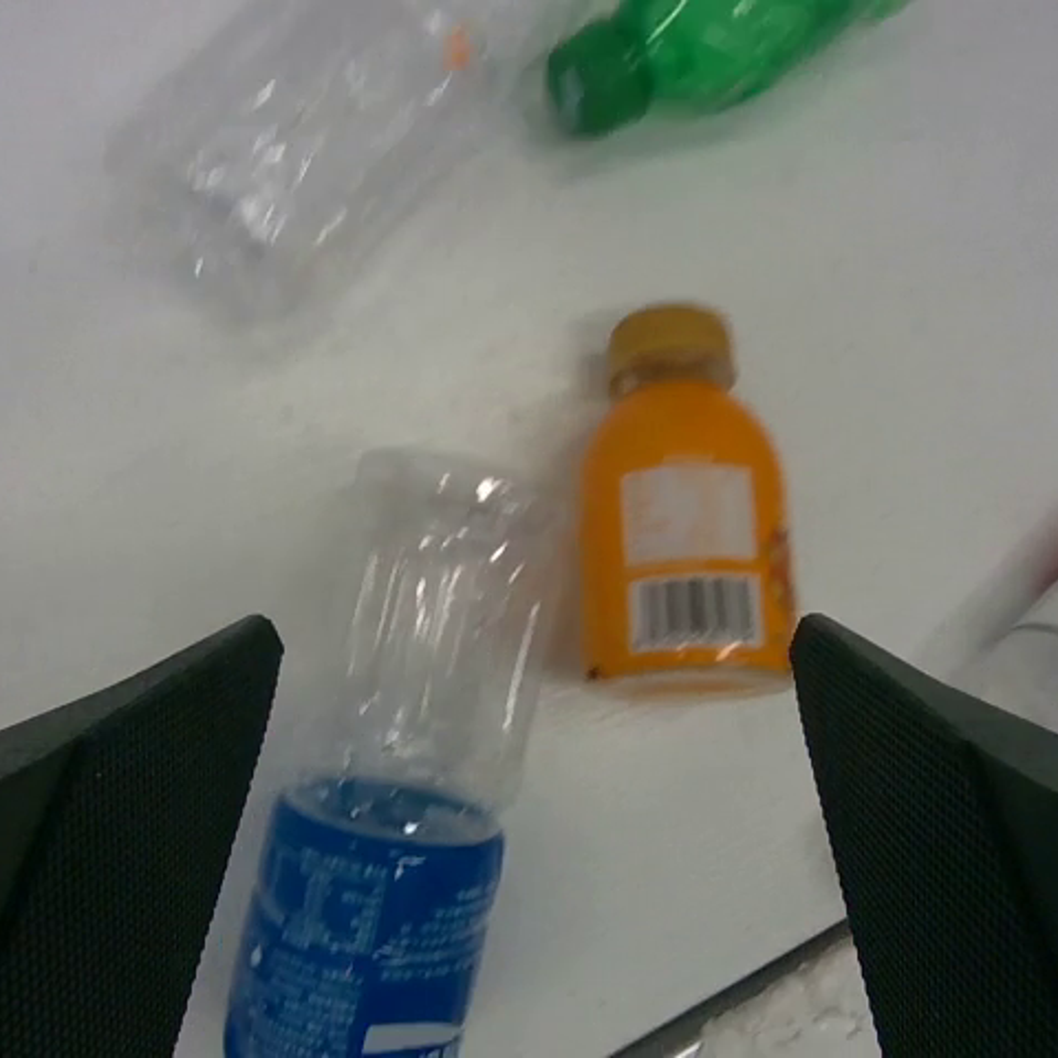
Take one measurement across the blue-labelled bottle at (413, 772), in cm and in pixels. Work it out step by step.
True size ≈ 6.1 cm
Endpoints: (320, 752), (512, 795)
Apparent size = sqrt((512 - 320)^2 + (795 - 752)^2) = 197 px
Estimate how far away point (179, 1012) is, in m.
0.114
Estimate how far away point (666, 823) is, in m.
0.291
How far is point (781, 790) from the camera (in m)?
0.306
